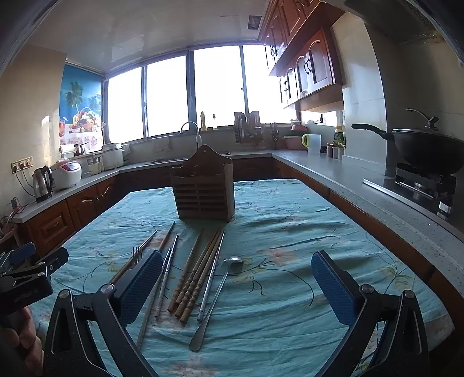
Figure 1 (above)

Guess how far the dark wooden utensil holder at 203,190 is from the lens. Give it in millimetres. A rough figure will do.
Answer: Around 418 mm
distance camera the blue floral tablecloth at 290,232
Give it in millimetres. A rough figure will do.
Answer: Around 356 mm
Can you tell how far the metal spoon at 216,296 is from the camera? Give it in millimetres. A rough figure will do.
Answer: Around 213 mm
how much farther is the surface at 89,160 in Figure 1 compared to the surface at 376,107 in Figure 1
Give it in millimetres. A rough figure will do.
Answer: Around 902 mm
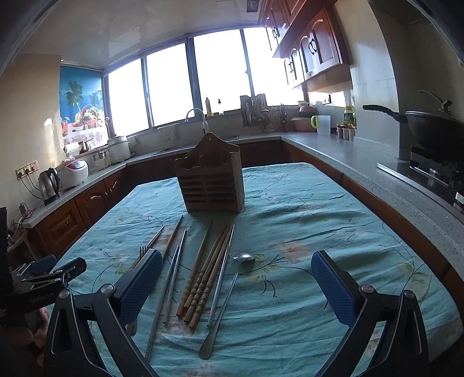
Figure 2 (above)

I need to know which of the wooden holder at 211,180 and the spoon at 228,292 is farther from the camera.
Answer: The wooden holder
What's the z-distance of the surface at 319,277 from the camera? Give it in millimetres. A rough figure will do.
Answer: Around 92 mm
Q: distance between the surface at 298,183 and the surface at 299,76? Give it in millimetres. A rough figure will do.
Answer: Around 1300 mm
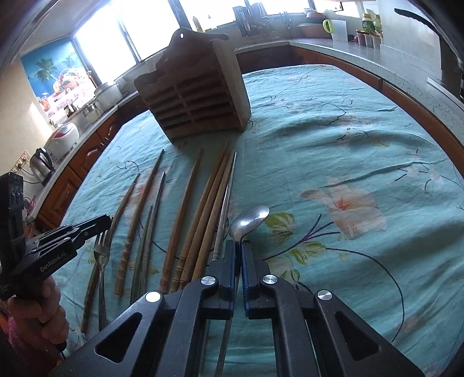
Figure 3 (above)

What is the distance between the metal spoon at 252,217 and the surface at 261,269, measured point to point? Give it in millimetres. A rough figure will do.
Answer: Around 51 mm
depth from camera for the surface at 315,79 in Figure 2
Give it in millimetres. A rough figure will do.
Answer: Around 1073 mm
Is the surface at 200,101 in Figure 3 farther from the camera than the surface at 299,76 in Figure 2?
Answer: No
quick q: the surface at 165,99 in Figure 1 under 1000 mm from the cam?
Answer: No
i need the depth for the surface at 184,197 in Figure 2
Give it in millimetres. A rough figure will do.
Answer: Around 436 mm
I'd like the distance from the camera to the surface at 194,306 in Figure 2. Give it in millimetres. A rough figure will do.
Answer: Around 191 mm
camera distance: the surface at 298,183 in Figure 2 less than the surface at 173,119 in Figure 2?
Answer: Yes
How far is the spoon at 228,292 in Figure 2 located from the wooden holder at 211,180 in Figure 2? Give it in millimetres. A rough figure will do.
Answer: Around 250 mm
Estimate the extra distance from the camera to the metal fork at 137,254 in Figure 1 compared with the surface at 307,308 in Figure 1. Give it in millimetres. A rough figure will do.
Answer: Around 131 mm
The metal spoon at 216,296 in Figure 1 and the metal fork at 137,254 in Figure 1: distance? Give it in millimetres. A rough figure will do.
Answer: Around 196 mm
